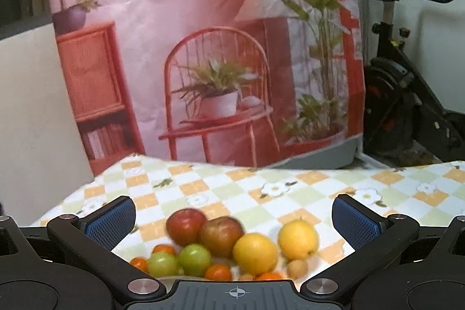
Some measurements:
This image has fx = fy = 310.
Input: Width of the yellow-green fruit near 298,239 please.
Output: 5.4 centimetres.
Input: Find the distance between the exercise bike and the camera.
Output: 125.5 centimetres.
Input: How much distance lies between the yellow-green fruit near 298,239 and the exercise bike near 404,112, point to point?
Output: 114.8 centimetres.
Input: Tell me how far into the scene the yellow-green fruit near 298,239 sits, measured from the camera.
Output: 37.8 centimetres.
